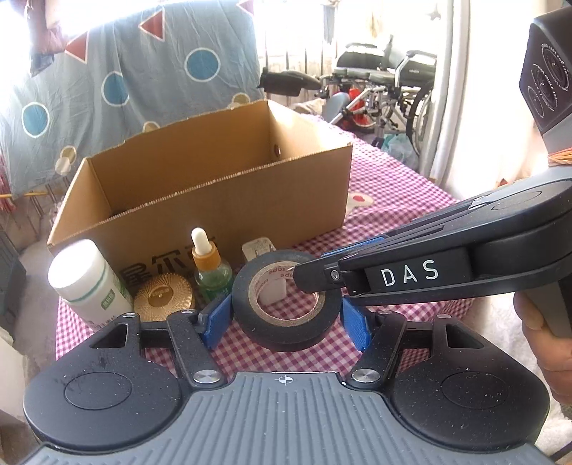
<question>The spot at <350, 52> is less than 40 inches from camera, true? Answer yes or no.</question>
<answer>no</answer>
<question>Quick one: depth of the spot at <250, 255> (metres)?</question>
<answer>0.235</answer>
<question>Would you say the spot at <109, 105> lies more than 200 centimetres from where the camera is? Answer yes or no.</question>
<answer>no</answer>
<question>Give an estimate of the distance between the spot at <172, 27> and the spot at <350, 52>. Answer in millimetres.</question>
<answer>1030</answer>
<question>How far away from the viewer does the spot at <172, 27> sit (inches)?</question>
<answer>40.2</answer>
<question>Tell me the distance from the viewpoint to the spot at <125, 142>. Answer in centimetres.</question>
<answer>32.0</answer>
